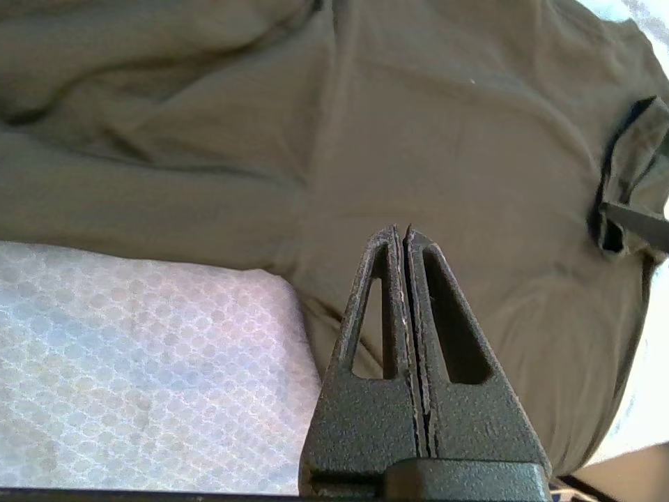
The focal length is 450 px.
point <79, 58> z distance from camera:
17.0 cm
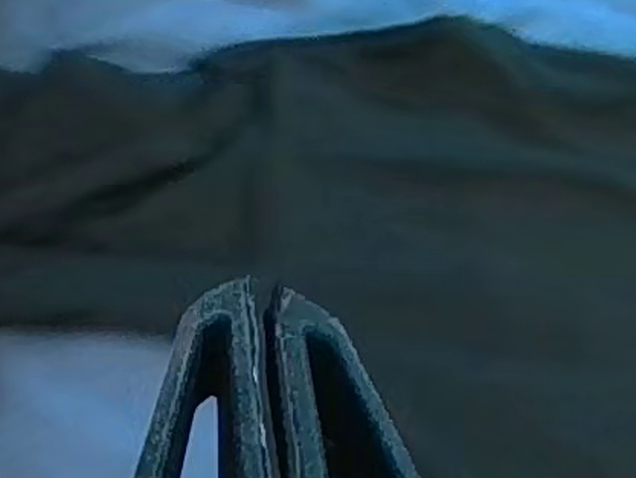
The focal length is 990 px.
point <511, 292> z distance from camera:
56.1 cm
